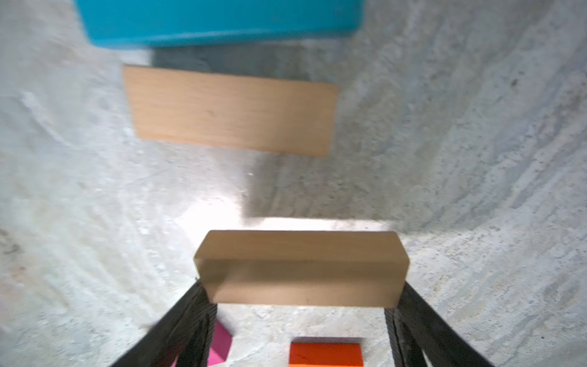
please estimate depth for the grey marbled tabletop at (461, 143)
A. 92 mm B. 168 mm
A. 92 mm
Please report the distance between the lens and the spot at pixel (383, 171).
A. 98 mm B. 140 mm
A. 98 mm
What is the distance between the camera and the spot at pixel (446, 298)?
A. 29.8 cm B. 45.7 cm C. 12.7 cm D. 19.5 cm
C. 12.7 cm
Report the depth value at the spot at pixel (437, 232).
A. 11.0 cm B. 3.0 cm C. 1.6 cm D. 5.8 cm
A. 11.0 cm
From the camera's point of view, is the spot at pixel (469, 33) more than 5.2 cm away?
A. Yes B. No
A. Yes
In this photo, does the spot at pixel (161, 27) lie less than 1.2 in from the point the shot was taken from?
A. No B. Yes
A. No
